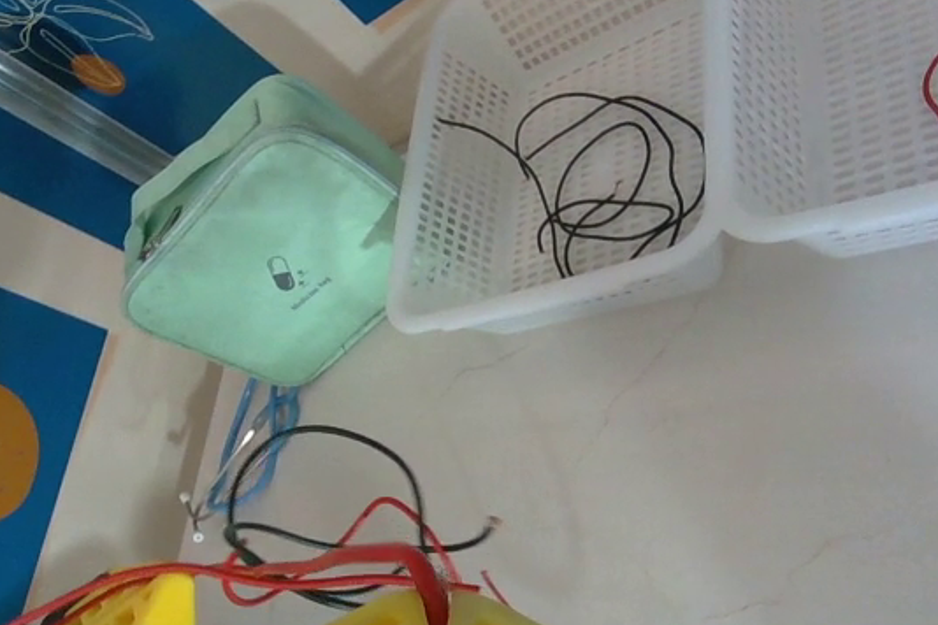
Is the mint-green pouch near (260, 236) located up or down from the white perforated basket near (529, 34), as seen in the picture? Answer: Down
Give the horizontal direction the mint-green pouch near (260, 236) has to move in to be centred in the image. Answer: Right
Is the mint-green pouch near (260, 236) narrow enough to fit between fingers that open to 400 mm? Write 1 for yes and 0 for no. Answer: 1
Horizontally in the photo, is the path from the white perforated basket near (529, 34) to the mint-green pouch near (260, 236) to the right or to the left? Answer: Left
